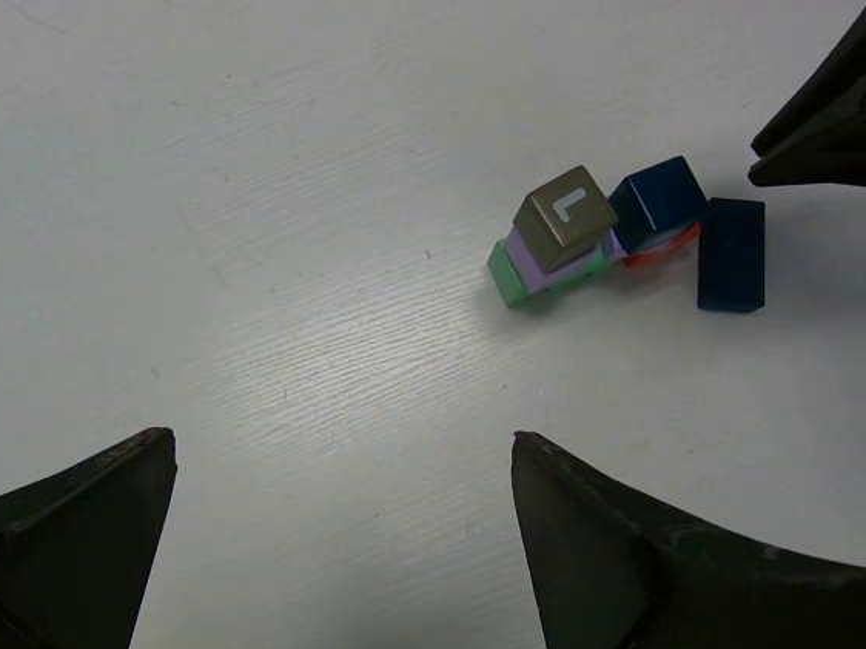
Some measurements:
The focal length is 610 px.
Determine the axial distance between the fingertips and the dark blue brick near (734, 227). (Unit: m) 0.187 metres
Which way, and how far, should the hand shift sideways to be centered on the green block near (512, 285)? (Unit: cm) right by 8.3 centimetres
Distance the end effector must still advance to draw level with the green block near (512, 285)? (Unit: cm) 15.5 centimetres
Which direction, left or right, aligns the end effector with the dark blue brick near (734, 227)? right
